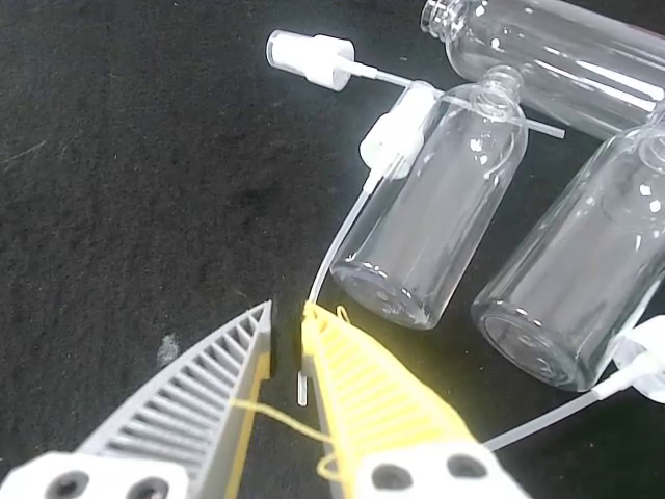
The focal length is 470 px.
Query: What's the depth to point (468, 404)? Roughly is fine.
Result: Approx. 7 inches.
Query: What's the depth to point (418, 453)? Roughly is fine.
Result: Approx. 3 inches.
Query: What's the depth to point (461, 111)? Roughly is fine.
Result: Approx. 7 inches.
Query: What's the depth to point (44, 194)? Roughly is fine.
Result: Approx. 10 inches.
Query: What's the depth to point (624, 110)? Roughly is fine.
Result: Approx. 7 inches.
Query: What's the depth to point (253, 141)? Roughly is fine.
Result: Approx. 9 inches.
